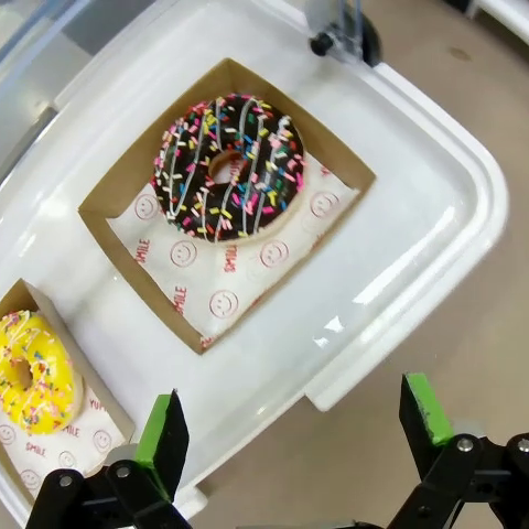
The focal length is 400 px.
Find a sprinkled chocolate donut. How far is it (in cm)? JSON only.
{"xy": [238, 126], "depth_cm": 22.1}
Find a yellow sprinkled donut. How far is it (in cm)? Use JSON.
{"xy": [38, 386], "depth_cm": 23.2}
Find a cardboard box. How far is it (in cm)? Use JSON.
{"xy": [118, 187], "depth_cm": 25.0}
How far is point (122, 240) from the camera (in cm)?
26.0
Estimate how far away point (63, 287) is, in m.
0.275
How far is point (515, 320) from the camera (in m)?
0.225
